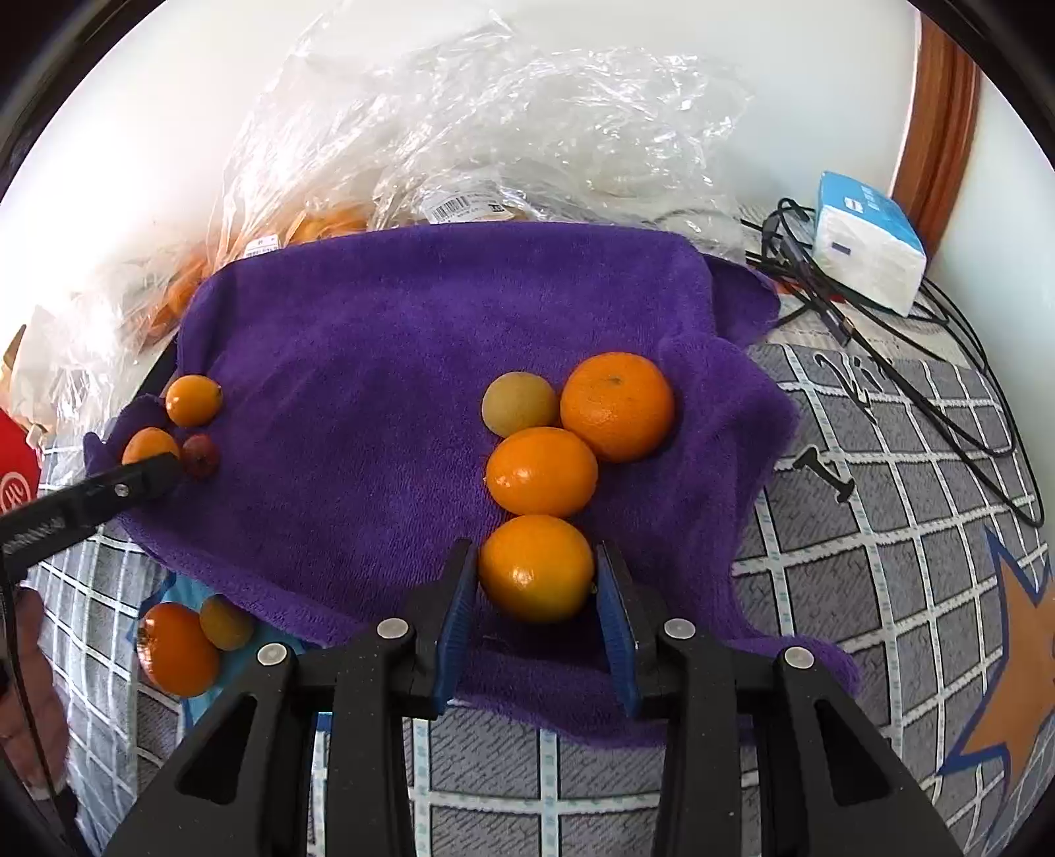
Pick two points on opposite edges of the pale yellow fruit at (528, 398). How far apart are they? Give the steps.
Physical size ≈ 2.9 cm
Edge pixels: (481, 412), (555, 391)
Apparent size = sqrt((555 - 481)^2 + (412 - 391)^2) = 77 px
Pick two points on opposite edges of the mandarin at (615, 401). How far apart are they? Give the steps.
Physical size ≈ 4.0 cm
Edge pixels: (577, 367), (661, 442)
Apparent size = sqrt((661 - 577)^2 + (442 - 367)^2) = 113 px
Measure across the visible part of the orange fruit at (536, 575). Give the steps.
Physical size ≈ 3.0 cm
Edge pixels: (536, 514), (536, 622)
Apparent size = 622 - 514 = 108 px
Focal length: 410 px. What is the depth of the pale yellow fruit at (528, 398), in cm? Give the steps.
Distance = focal length * physical size / apparent size = 410 * 2.9 / 77 = 15.4 cm
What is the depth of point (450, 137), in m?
0.226
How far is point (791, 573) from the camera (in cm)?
12.1
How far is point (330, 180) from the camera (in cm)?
24.7
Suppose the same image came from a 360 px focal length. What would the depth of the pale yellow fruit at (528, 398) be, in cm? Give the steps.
Distance = focal length * physical size / apparent size = 360 * 2.9 / 77 = 13.6 cm
